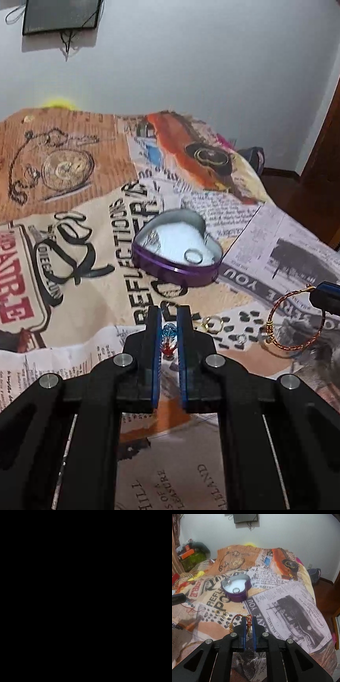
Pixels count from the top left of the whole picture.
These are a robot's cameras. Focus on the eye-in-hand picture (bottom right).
The camera is separated from the point at (206, 540) by 111.2 centimetres.
The distance from the camera to the point at (206, 630) is 14.5 centimetres.
From where the picture was taken, the bedspread located at (289, 604) is about 21.0 centimetres away.
